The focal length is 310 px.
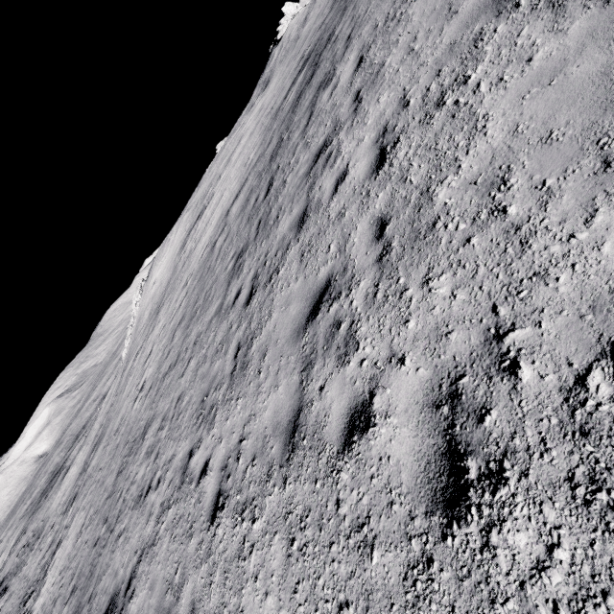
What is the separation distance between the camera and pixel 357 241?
4.24m

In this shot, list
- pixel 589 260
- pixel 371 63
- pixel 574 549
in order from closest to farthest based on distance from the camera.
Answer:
pixel 574 549
pixel 589 260
pixel 371 63

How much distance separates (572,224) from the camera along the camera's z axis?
208 cm

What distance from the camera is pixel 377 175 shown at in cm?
445

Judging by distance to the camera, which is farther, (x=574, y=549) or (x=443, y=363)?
(x=443, y=363)

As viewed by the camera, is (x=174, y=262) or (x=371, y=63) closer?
(x=371, y=63)

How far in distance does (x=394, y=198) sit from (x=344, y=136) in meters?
2.93

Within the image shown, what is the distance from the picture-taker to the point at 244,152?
64.6 ft

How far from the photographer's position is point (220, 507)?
4.70 meters

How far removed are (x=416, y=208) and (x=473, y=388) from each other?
6.89 feet

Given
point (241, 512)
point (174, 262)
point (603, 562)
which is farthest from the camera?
point (174, 262)

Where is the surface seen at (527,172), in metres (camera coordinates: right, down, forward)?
(1.79, -1.10, 2.50)

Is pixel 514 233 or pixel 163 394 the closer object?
pixel 514 233

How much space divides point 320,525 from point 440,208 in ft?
11.0

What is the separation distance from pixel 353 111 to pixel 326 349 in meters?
5.03

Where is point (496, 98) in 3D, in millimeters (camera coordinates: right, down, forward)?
(1899, -2091, 3076)

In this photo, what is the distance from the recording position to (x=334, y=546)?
271 centimetres

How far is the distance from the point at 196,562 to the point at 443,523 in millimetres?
4436

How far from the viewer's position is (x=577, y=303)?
6.23ft

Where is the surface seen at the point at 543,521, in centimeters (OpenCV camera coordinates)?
(128, 116, 166)

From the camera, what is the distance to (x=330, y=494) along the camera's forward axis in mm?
2967

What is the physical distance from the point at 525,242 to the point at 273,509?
374 centimetres

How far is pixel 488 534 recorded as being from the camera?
6.03 feet
